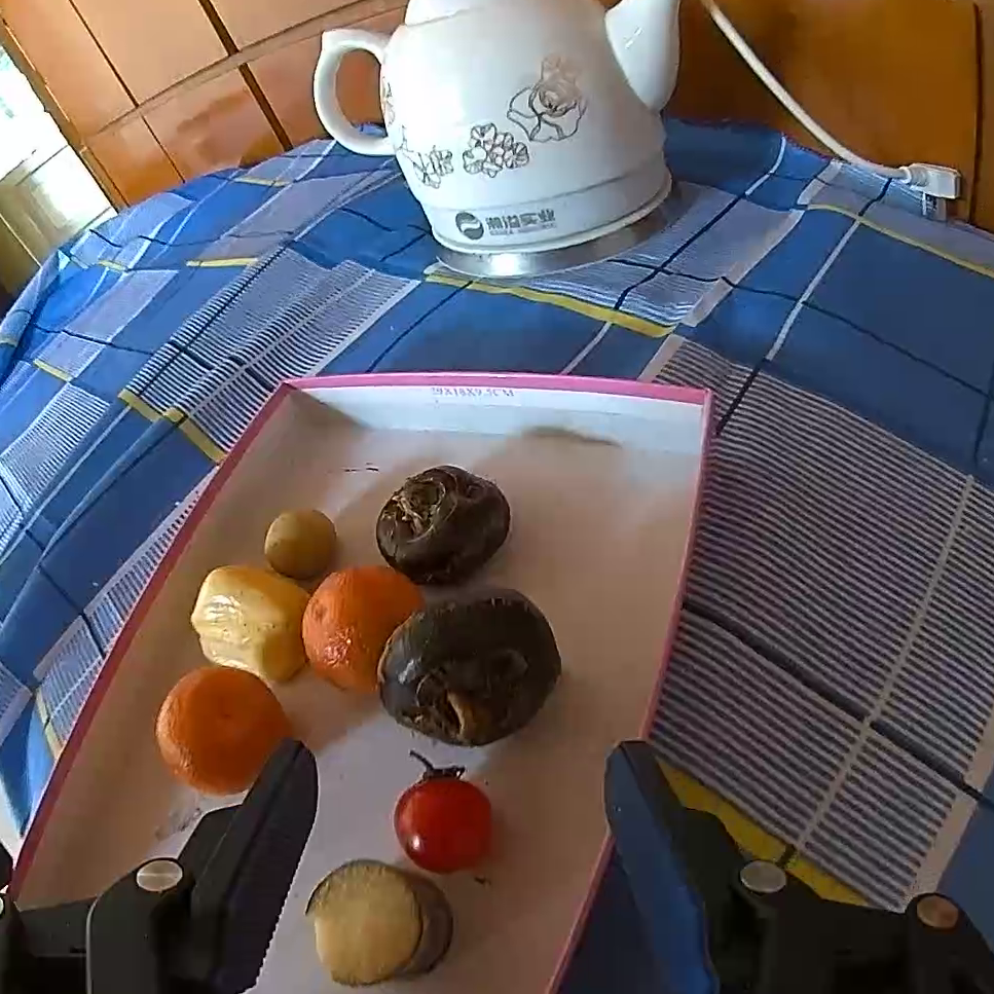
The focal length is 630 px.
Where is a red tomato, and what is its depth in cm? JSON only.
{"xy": [443, 824], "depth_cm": 15.0}
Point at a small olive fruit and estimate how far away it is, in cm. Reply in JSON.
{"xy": [301, 542], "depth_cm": 22.2}
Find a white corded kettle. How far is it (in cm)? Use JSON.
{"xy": [525, 93], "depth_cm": 22.2}
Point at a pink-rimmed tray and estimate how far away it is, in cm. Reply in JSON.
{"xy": [628, 524], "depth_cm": 20.1}
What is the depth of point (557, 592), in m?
0.20
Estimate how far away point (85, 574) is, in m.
0.28
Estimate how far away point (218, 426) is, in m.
0.32
